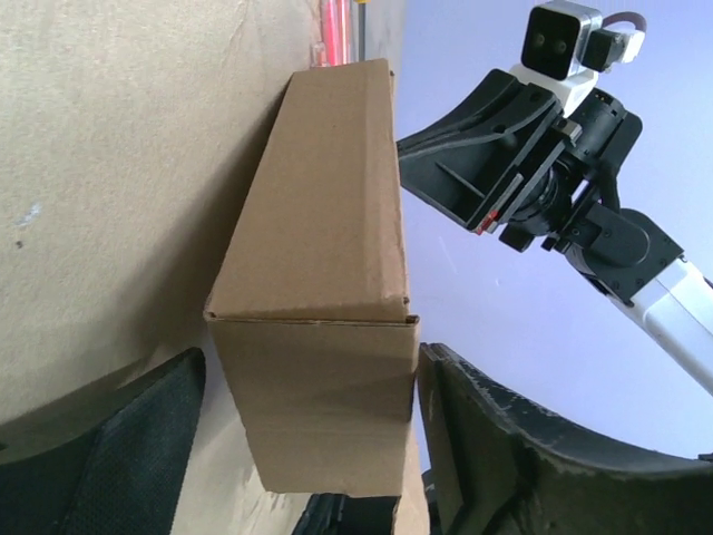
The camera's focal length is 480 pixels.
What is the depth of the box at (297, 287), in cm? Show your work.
Real span ≈ 4.9 cm
Endpoints: (211, 297), (407, 275)
Span in pixels = √((407 − 211)² + (297 − 275)²) = 197 px
Depth = focal length × real span ÷ span in pixels = 480 × 4.9 ÷ 197 = 11.9 cm
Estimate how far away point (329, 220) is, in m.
0.14
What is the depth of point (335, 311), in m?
0.11
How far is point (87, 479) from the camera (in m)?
0.08
